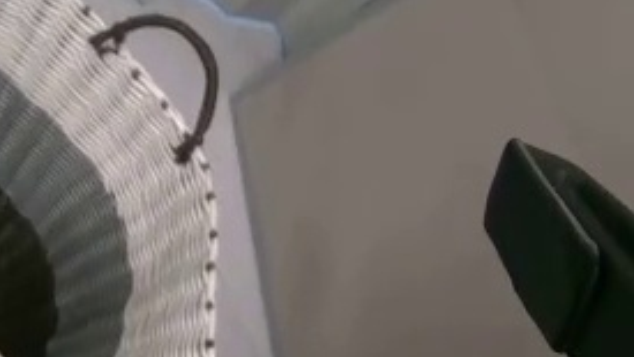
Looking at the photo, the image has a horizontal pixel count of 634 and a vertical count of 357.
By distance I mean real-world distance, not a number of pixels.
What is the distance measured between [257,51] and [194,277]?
99.4 centimetres

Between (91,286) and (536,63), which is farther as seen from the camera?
(536,63)

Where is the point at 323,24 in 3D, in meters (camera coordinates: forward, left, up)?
(1.574, -0.008, 0.315)

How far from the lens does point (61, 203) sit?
81.0 centimetres

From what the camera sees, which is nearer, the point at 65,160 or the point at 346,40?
the point at 65,160

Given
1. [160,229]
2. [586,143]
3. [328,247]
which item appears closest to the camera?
[160,229]

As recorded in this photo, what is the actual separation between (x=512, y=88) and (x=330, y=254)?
1.201 ft

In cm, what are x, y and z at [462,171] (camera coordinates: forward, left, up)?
(111.1, -19.4, 1.0)

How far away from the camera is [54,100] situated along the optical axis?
735 mm

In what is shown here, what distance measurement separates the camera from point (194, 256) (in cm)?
66.7

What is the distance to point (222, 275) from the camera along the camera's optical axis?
4.058ft

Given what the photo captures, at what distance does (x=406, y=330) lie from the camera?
1105mm

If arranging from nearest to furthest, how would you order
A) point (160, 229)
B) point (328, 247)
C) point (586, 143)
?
point (160, 229)
point (586, 143)
point (328, 247)

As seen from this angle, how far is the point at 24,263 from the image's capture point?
82.6cm

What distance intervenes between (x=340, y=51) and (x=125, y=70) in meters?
0.689

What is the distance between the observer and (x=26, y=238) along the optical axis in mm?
833

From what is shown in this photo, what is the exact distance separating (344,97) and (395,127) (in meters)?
0.127

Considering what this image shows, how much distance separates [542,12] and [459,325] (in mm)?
434

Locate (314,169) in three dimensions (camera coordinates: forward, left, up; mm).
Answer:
(1296, 9, 16)

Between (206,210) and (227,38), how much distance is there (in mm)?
926

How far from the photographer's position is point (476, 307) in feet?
3.431

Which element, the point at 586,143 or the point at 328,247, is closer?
the point at 586,143

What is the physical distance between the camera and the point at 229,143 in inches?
56.39
